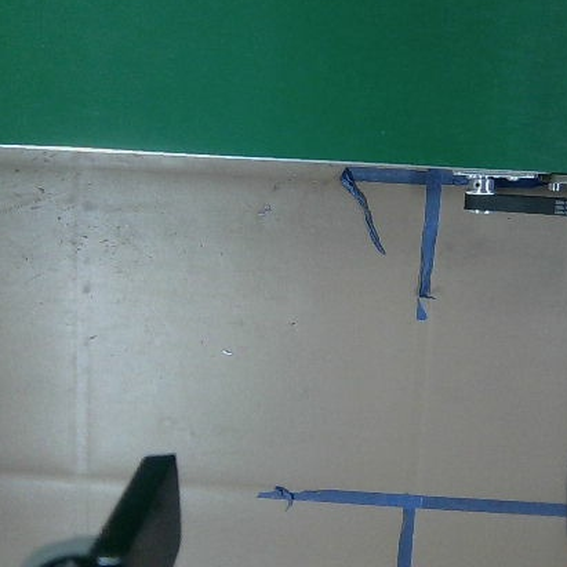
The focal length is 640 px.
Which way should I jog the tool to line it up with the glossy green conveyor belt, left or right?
right
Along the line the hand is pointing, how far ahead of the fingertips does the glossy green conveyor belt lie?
around 22.6 centimetres
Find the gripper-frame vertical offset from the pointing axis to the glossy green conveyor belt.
up by 14.8 centimetres
